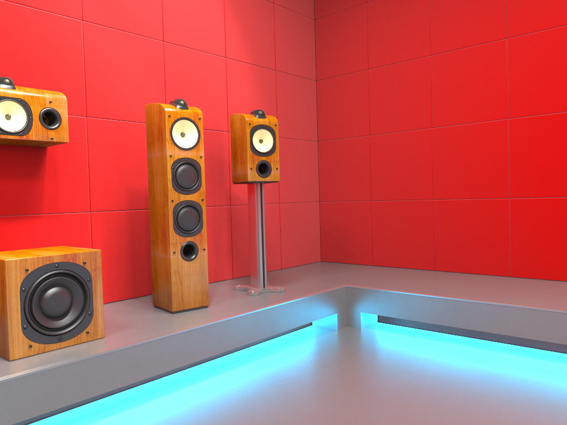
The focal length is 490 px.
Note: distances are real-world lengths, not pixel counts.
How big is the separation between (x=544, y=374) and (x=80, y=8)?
9.32ft

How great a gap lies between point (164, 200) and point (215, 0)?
1.60 metres

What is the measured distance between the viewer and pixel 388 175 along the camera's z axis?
3.66 metres

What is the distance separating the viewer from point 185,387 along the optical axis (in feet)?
6.90

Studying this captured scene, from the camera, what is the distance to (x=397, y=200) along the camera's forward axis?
11.9 ft

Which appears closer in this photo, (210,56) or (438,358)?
(438,358)

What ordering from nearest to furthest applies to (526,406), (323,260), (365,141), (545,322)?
(526,406) < (545,322) < (365,141) < (323,260)

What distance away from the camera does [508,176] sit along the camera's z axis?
310cm

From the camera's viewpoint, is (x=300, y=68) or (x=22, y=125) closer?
(x=22, y=125)

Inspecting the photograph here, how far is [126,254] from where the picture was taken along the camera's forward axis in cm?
275

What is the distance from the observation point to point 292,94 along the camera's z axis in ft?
12.6

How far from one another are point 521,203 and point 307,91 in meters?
1.83

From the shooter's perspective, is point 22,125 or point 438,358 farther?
point 438,358

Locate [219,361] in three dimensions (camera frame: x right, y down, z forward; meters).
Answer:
(-0.32, 0.73, 2.42)

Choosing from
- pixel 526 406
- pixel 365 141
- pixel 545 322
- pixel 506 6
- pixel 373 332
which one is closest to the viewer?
pixel 526 406

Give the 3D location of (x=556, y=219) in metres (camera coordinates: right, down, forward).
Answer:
(1.63, 0.04, 2.93)

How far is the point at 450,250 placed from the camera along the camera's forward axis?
132 inches

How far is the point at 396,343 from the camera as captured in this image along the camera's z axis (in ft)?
8.59

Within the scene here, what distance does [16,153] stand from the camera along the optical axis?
2.32m

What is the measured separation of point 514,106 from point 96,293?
2.63 m

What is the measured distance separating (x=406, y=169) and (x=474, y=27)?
1028 millimetres

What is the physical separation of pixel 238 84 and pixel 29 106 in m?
1.55

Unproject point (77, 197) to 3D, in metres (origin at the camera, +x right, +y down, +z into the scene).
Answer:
(-1.06, -0.08, 2.54)
